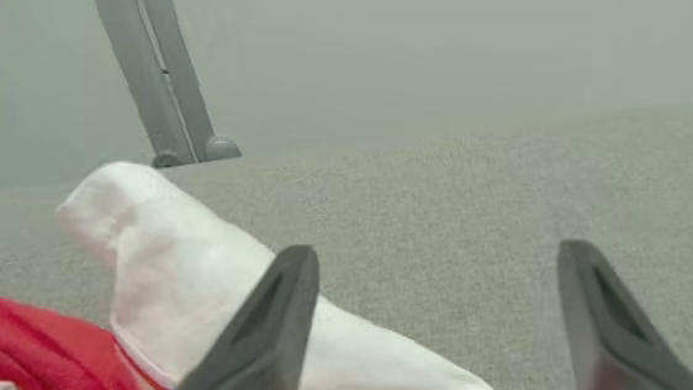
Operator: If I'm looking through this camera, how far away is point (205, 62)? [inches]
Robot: 27.6
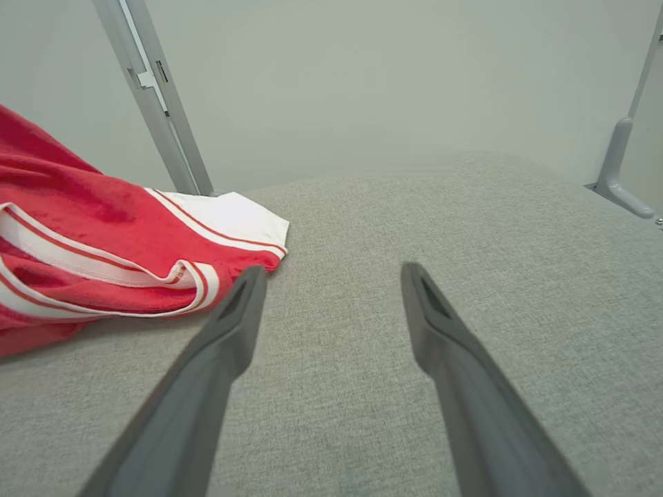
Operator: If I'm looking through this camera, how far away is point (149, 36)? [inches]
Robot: 22.0
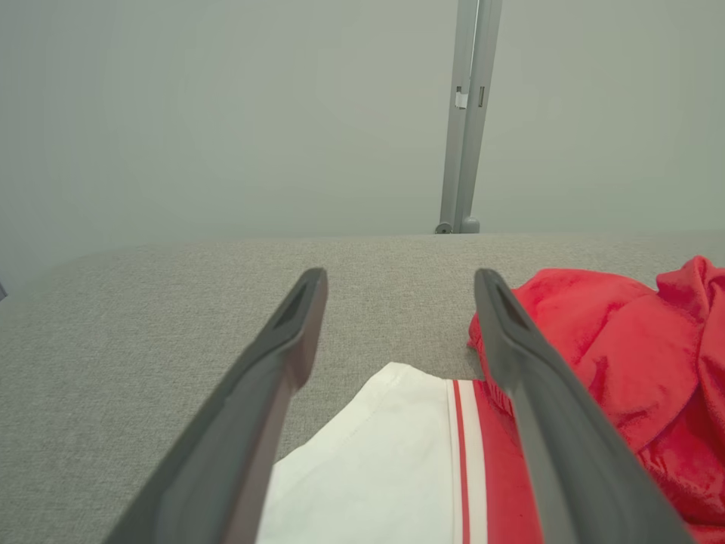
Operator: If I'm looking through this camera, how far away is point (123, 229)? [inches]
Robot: 30.2
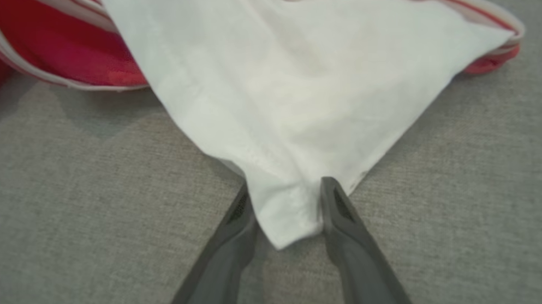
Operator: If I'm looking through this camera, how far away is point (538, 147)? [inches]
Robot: 3.5
